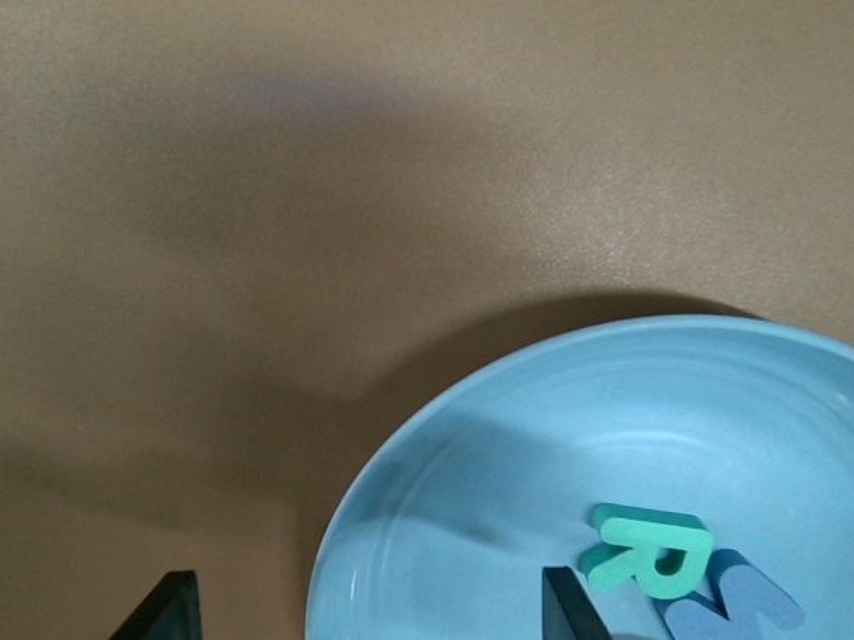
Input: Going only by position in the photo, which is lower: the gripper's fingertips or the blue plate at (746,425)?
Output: The gripper's fingertips.
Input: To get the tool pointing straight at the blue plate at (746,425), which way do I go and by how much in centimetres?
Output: 10.6 cm to the right, 4.2 cm up.
